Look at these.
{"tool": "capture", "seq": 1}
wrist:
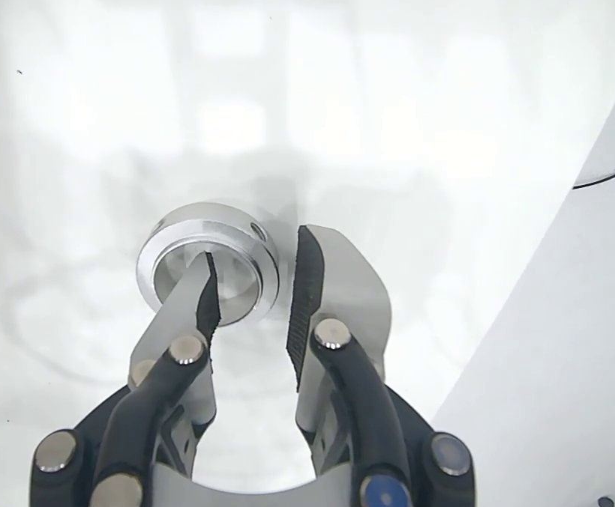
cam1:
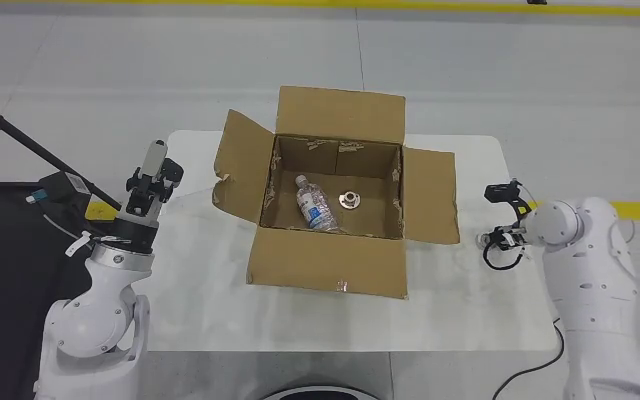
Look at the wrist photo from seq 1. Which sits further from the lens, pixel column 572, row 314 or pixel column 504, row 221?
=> pixel column 572, row 314
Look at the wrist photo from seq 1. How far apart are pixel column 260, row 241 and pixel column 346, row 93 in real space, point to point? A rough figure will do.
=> 5 cm
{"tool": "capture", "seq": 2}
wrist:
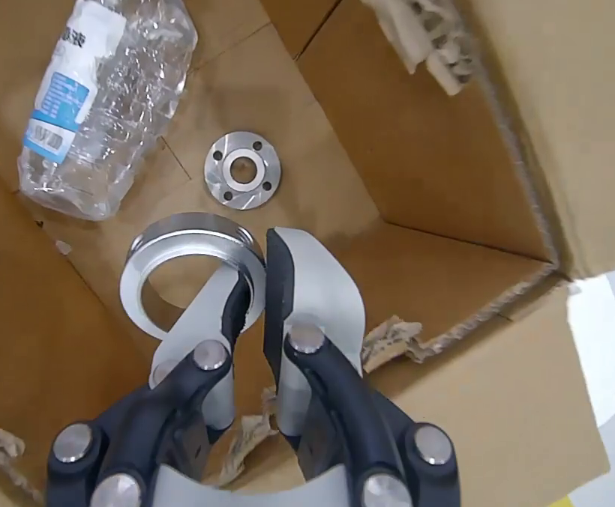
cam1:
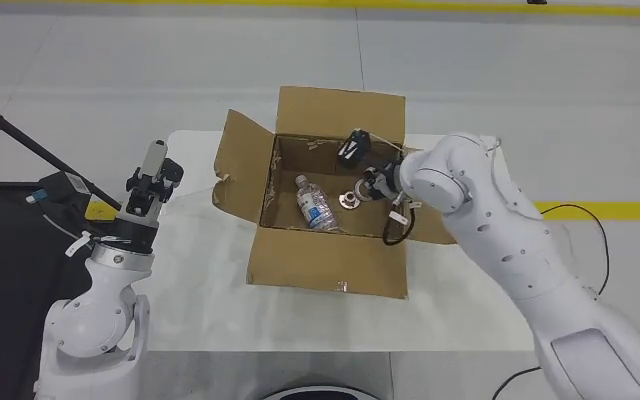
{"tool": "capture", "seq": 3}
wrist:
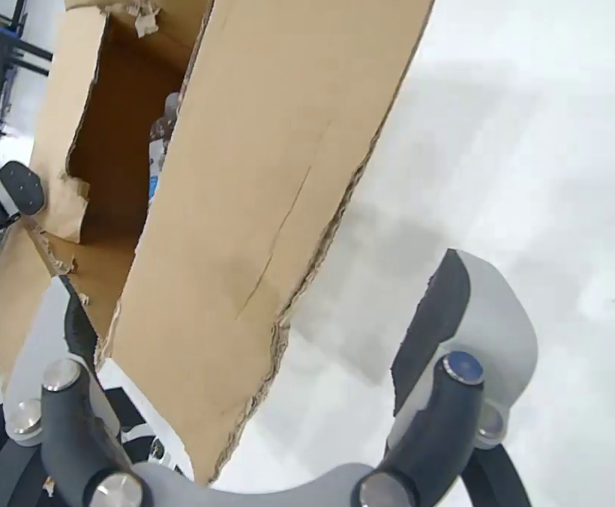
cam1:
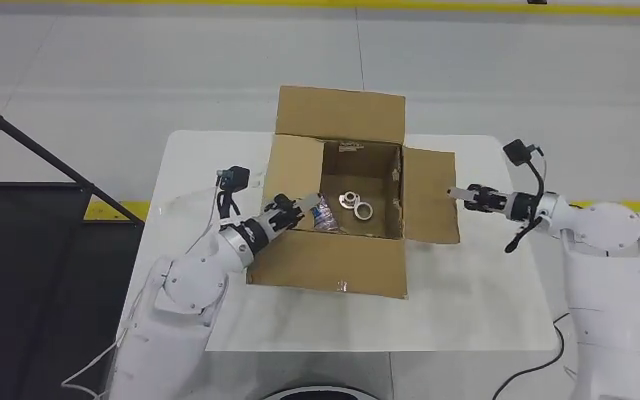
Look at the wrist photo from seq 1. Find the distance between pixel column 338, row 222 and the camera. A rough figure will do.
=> 13 cm
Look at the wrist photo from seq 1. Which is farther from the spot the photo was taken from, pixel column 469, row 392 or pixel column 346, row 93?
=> pixel column 469, row 392
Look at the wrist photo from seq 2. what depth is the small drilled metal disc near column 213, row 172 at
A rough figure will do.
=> 26 cm
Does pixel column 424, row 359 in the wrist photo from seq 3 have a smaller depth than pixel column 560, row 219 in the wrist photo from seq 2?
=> yes
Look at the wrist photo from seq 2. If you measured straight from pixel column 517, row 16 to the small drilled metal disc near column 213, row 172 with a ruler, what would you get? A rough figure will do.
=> 20 cm
